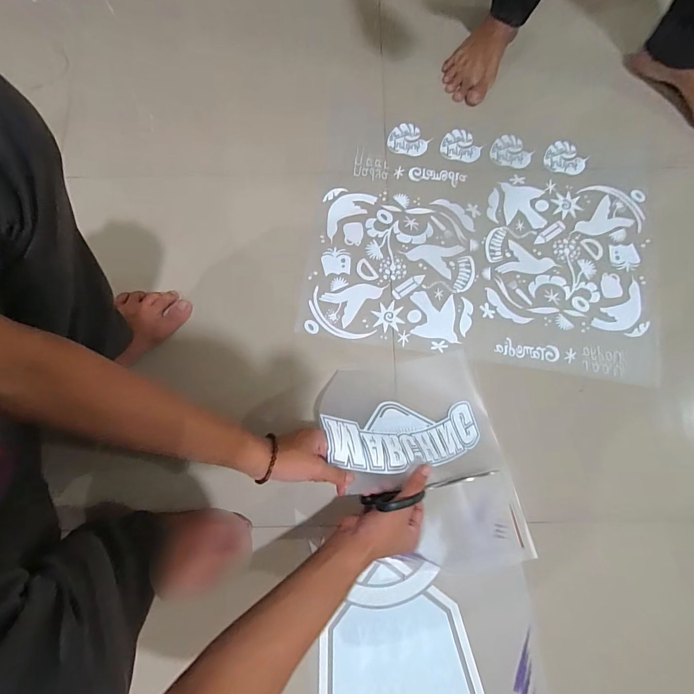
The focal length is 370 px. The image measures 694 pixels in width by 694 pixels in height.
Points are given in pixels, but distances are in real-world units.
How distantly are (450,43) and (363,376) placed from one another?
2.180 feet

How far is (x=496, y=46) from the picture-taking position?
2.170 feet

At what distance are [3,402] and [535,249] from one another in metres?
0.73

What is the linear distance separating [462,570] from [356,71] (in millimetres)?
1023

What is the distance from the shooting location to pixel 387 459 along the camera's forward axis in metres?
0.50

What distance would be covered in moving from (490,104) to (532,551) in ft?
2.48

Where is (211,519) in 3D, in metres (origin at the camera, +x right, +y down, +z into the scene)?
(-0.204, 0.261, 0.560)

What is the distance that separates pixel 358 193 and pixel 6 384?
0.56 meters

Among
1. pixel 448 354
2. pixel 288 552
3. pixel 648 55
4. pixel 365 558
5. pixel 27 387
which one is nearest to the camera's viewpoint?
pixel 27 387

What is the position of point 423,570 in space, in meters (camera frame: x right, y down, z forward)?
(0.112, 0.330, 0.547)

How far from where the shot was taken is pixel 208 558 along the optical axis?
54.3 centimetres

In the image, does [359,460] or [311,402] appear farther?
[311,402]

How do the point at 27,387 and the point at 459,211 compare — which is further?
the point at 459,211

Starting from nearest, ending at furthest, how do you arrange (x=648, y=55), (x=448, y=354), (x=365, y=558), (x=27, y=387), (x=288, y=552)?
(x=27, y=387) → (x=365, y=558) → (x=288, y=552) → (x=448, y=354) → (x=648, y=55)

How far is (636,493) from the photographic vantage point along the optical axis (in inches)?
22.33

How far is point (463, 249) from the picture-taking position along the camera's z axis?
0.64 meters

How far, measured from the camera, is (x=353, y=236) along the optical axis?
65.0cm

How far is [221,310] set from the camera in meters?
0.63

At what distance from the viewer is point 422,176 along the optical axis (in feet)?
2.20

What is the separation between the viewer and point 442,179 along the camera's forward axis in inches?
26.42

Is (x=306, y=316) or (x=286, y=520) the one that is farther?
(x=306, y=316)

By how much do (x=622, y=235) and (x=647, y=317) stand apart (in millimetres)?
147

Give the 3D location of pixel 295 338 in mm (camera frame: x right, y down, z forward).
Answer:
(-85, -15, 617)
